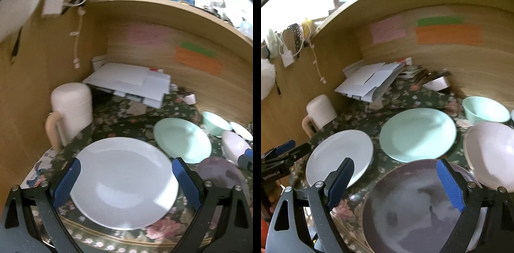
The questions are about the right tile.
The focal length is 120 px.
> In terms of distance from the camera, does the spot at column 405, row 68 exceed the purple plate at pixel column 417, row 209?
Yes.
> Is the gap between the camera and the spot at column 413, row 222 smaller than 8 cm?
No.
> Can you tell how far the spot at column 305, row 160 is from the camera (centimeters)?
29.2 cm.
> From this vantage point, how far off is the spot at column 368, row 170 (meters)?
0.242 m.
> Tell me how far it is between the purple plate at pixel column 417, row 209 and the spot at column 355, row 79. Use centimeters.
38.5 cm.
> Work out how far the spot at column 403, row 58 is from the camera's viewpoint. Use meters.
0.377 m.
